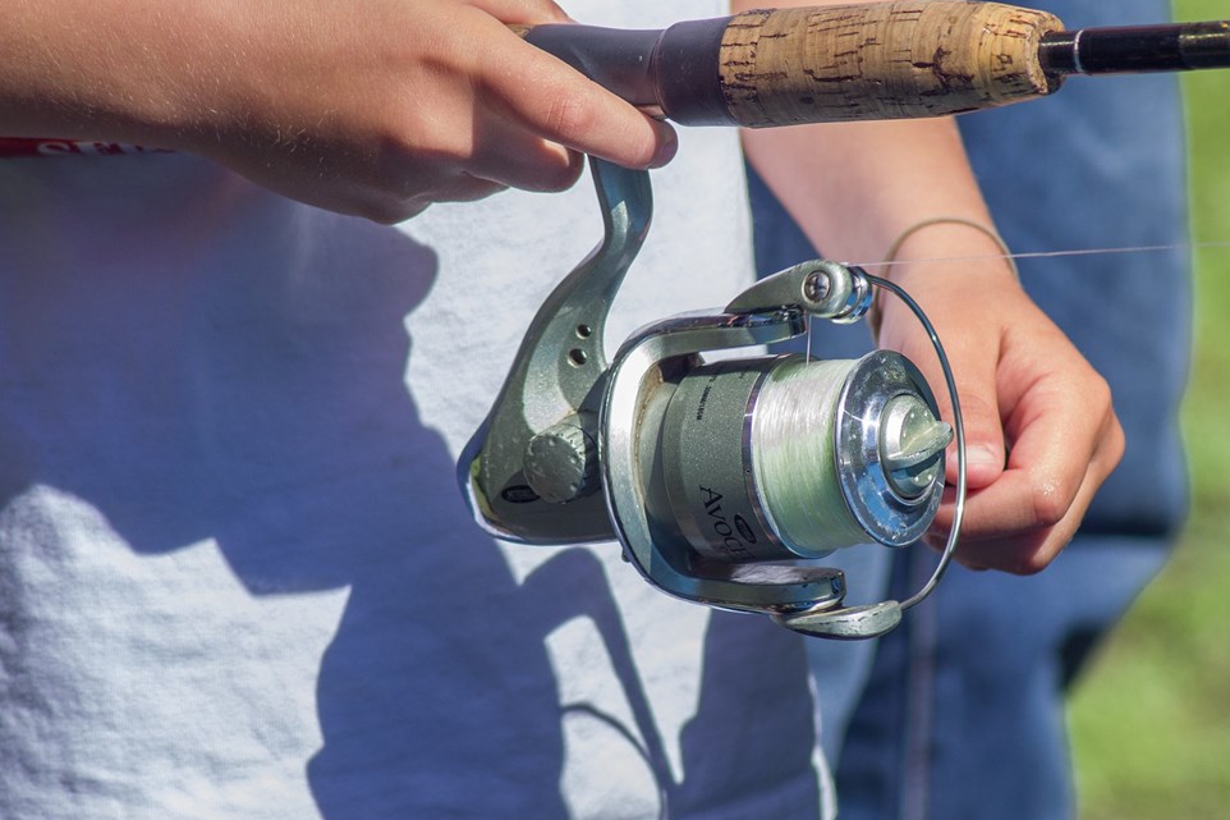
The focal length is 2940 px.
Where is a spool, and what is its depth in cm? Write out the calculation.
Location: (795, 458)
Opposite edges: (652, 471), (945, 444)
Span in pixels = sqrt((945 - 652)**2 + (471 - 444)**2) = 294 px
Real span ~ 7.0 cm
Depth = focal length * real span / span in pixels = 2940 * 7.0 / 294 = 70.0 cm
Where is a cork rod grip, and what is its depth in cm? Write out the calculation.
Location: (881, 60)
Opposite edges: (719, 70), (1061, 27)
Span in pixels = sqrt((1061 - 719)**2 + (70 - 27)**2) = 345 px
Real span ~ 8.0 cm
Depth = focal length * real span / span in pixels = 2940 * 8.0 / 345 = 68.2 cm
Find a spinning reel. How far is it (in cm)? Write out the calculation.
Location: (719, 438)
Opposite edges: (509, 383), (963, 508)
Span in pixels = sqrt((963 - 509)**2 + (508 - 383)**2) = 471 px
Real span ~ 11.3 cm
Depth = focal length * real span / span in pixels = 2940 * 11.3 / 471 = 70.5 cm
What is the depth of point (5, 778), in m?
0.731
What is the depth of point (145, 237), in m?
0.711
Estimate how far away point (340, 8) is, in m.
0.655
